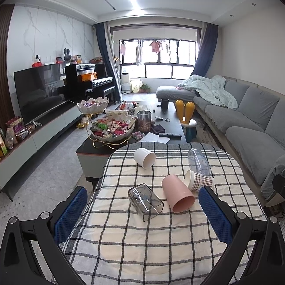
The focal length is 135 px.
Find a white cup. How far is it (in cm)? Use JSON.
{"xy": [144, 157], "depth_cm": 47.9}
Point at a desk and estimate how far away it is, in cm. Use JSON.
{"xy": [166, 252], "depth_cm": 25.3}
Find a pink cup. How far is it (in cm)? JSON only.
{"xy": [178, 196], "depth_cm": 32.9}
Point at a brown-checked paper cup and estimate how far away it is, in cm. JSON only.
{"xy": [199, 180], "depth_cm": 38.1}
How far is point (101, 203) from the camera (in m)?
0.38
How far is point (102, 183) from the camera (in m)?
0.46
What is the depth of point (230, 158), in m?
0.55
